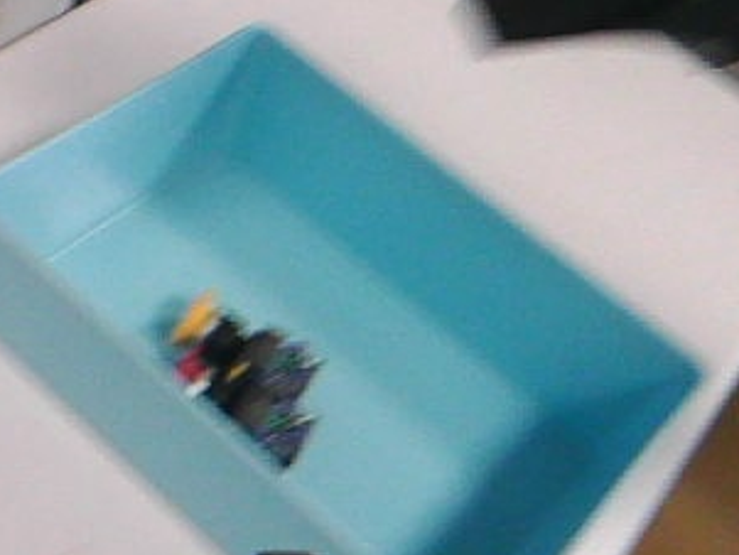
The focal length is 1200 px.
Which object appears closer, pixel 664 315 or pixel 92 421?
pixel 92 421

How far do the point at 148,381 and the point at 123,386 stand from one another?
25mm

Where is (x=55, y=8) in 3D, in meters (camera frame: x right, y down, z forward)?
(-0.207, -0.178, 0.786)

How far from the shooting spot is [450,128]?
85.9cm

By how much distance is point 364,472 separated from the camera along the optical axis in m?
0.655

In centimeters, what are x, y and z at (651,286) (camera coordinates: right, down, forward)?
(18.6, 0.7, 83.8)

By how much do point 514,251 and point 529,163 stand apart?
19.7 centimetres

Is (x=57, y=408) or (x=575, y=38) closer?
(x=575, y=38)

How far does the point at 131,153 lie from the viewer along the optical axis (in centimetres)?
65.9

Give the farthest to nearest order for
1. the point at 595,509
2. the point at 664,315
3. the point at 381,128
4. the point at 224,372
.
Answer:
the point at 664,315 → the point at 381,128 → the point at 224,372 → the point at 595,509

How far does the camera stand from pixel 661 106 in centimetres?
96.5

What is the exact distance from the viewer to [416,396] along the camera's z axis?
0.700 m

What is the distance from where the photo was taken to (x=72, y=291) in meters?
0.544

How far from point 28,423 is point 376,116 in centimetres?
26.0

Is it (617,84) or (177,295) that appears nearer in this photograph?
(177,295)

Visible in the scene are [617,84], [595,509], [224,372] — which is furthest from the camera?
[617,84]

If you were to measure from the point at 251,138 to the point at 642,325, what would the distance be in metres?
0.258

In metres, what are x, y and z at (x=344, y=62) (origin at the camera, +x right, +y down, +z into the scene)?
(-0.018, -0.151, 0.862)

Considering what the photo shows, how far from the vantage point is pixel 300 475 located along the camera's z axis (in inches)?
25.16

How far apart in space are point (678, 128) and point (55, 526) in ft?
1.925

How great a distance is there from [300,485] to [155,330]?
118 mm

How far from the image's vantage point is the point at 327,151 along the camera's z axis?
2.382 feet

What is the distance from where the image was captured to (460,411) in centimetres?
70.7
